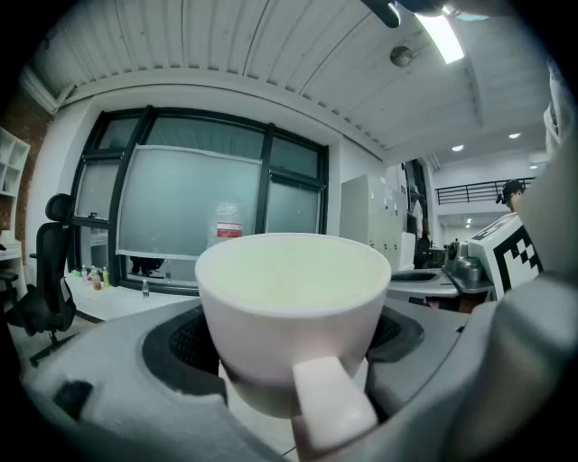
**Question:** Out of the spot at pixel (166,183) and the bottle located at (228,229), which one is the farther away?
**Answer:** The spot at pixel (166,183)

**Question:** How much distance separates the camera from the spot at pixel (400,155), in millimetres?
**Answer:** About 1819 millimetres

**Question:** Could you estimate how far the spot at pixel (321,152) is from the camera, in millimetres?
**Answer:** About 1966 millimetres

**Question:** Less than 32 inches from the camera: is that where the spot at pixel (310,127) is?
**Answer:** No

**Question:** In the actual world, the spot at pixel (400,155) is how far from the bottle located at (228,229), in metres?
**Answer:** About 2.853 metres

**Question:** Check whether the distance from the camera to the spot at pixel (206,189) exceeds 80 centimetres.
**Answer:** Yes

